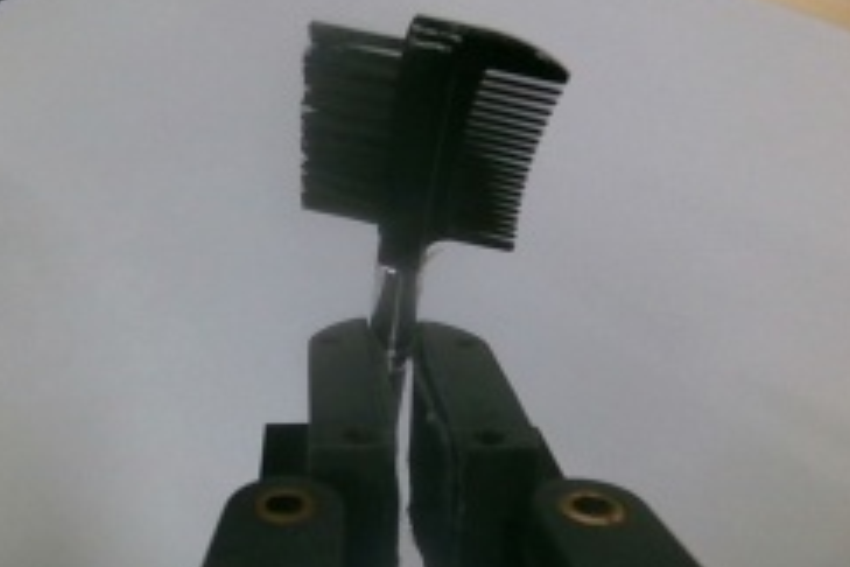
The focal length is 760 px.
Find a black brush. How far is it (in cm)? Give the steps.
Pixel: (431, 103)
Edges: (307, 158), (517, 225)
Span in the image = √((517 − 307)² + (225 − 158)²) = 220 px
Physical span ≈ 2.6 cm
Depth = focal length × physical span ÷ span in the image = 760 × 2.6 ÷ 220 = 9.0 cm
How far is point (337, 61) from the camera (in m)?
0.084
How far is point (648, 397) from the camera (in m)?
0.220
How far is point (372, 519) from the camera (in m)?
0.073
